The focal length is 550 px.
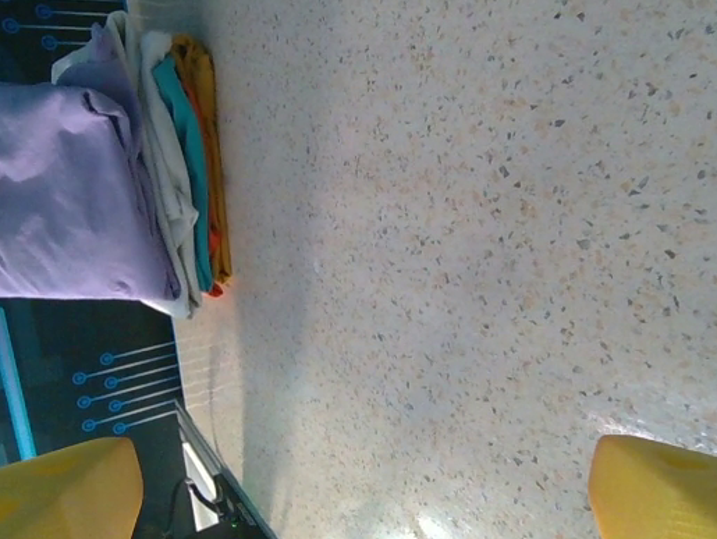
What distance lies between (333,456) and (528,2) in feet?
0.968

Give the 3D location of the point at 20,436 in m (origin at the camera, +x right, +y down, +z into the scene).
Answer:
(-0.458, 0.226, 0.732)

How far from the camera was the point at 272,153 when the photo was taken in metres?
0.365

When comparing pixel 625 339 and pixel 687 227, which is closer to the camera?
pixel 687 227

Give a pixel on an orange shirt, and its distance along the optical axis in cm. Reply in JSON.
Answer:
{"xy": [212, 131], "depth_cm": 44.7}

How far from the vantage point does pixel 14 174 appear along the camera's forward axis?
0.400m

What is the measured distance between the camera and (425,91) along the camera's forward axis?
0.223 meters

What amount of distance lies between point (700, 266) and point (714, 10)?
2.49 inches

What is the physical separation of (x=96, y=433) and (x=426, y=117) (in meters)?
0.753

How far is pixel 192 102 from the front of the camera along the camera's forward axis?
0.423 meters

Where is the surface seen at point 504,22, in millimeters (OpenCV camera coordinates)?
(49, -84, 183)

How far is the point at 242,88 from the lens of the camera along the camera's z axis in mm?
388

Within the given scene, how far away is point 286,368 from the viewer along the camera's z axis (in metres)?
0.415

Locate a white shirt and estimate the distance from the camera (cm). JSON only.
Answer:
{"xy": [166, 201], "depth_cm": 42.7}

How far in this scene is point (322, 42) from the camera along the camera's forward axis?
0.285 m

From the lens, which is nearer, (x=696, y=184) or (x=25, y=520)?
(x=25, y=520)

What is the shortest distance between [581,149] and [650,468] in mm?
114

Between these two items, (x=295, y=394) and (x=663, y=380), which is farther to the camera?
(x=295, y=394)

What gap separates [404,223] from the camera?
25.2 centimetres
